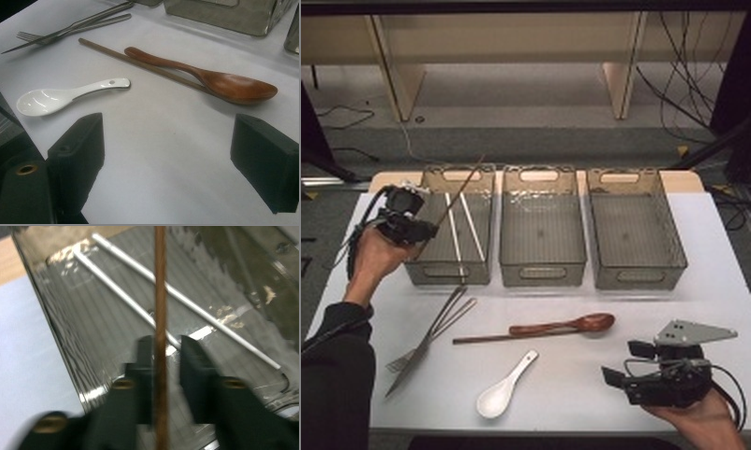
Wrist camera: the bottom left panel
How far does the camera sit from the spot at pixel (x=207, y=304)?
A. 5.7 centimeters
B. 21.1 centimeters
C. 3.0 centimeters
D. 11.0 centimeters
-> B. 21.1 centimeters
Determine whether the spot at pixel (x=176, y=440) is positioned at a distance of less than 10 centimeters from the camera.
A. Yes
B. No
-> B. No
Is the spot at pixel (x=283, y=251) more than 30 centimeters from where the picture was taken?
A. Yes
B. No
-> B. No
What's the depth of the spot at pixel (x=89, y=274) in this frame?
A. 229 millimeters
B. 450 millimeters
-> A. 229 millimeters
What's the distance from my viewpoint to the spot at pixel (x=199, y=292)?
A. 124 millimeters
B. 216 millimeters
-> B. 216 millimeters
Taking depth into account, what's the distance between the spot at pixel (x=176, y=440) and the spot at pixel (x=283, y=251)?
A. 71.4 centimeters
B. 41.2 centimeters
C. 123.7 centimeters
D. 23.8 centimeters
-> D. 23.8 centimeters
